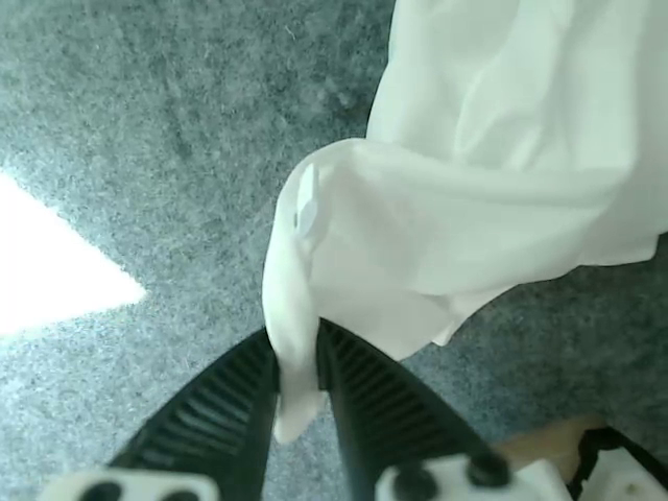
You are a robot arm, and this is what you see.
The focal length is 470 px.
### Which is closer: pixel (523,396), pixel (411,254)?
Pixel (411,254)

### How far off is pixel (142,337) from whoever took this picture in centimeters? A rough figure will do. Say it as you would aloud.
Twenty centimetres

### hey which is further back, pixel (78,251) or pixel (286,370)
Pixel (78,251)

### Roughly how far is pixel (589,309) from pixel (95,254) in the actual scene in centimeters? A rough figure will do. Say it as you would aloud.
Nineteen centimetres

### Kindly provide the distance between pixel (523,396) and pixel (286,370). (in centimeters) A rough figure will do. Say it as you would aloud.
Eleven centimetres

